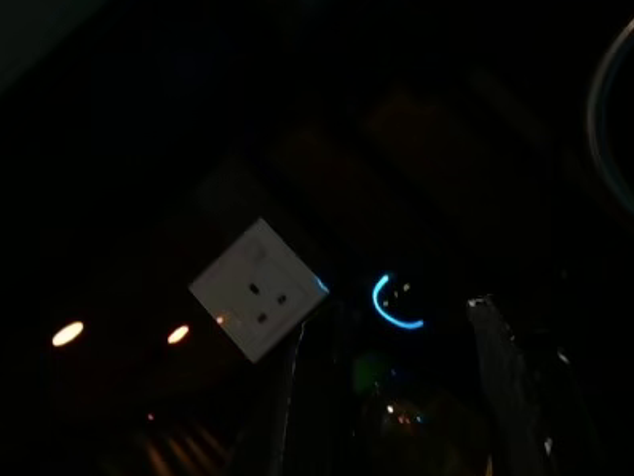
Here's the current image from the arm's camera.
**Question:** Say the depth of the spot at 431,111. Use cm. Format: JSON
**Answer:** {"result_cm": 49.5}

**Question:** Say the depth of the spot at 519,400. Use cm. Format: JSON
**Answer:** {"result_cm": 7.7}

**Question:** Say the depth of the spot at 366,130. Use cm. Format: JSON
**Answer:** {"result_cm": 49.9}

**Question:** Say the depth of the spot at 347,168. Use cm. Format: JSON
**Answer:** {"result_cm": 49.4}

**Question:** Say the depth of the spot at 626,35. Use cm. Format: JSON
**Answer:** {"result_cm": 36.1}

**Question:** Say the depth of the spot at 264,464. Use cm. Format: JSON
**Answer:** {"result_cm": 6.9}

